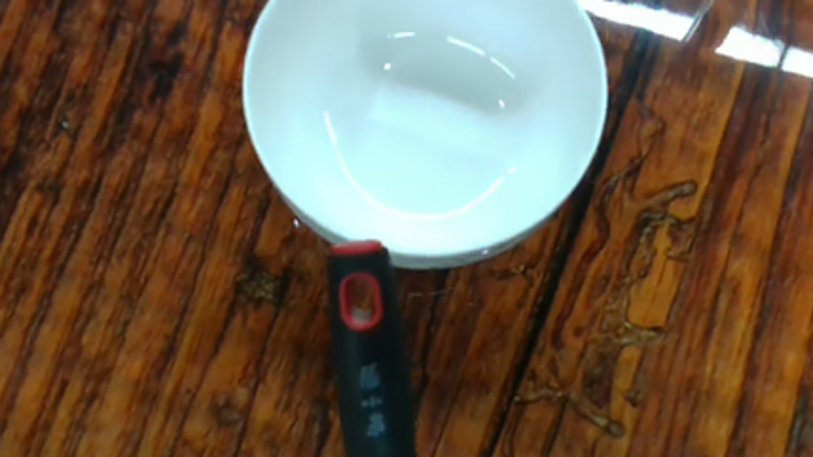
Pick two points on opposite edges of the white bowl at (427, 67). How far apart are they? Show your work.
Actual size ~ 15.4 cm
Opposite edges: (245, 104), (605, 104)
Size in the image = 605 - 245 = 360 px
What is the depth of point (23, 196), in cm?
42.6
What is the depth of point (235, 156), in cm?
43.3
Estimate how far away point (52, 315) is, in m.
0.412
